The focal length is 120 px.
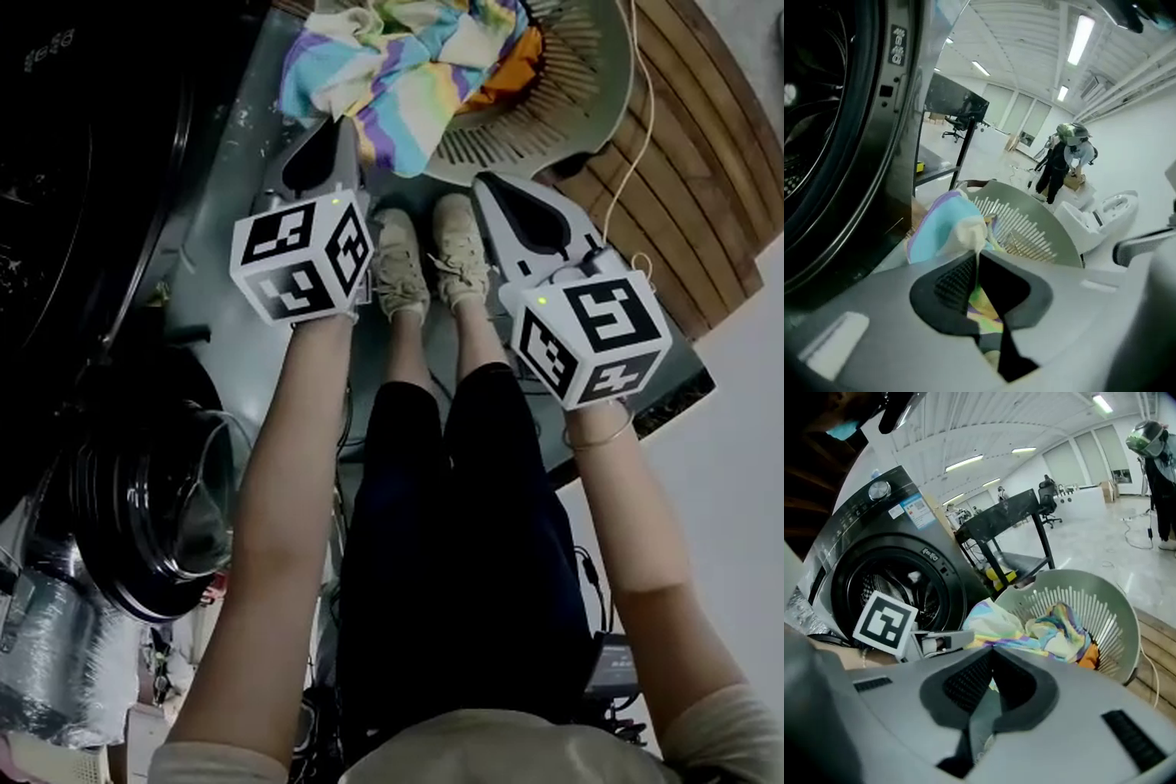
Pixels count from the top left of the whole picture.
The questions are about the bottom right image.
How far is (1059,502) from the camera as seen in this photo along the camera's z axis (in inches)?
77.41

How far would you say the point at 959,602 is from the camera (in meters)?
0.437

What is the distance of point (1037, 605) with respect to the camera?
1.293 feet

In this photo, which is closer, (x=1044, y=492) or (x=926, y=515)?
(x=926, y=515)

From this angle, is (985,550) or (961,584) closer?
(961,584)

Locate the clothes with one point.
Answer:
[1055,629]

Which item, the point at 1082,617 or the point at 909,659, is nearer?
the point at 909,659

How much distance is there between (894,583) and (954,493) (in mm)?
5194

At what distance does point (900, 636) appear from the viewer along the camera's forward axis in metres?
0.119

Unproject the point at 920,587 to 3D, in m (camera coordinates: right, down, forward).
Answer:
(-0.429, -0.003, 0.802)

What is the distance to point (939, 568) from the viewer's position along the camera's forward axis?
1.237 feet

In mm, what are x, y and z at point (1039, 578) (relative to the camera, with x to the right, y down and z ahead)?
(190, -31, 340)

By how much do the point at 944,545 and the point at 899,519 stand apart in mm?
156

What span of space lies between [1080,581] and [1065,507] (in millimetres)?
3015

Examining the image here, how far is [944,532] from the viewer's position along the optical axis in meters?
0.345

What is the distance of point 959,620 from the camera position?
45.7 centimetres

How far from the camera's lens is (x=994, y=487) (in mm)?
4380

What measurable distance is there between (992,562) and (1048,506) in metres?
2.681
